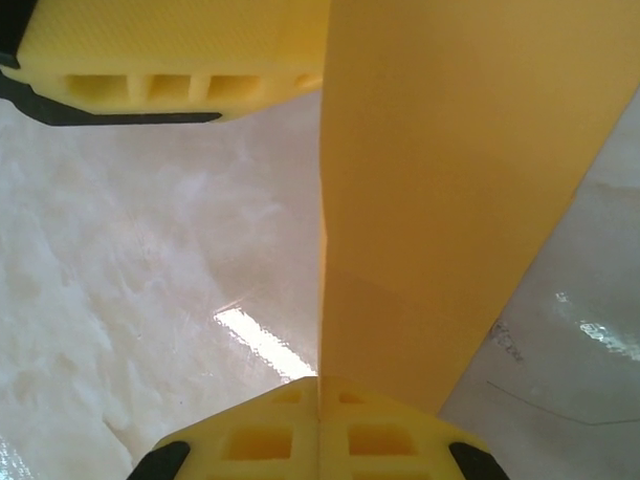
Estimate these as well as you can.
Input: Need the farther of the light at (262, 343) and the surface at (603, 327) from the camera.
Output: The light at (262, 343).
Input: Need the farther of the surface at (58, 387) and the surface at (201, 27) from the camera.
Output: The surface at (58, 387).
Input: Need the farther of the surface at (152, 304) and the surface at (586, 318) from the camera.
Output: The surface at (152, 304).
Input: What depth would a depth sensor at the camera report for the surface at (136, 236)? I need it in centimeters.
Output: 15.3 cm.
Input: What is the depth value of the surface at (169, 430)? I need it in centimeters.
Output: 14.6 cm.
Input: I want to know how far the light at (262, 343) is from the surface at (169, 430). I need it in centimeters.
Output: 5.1 cm.
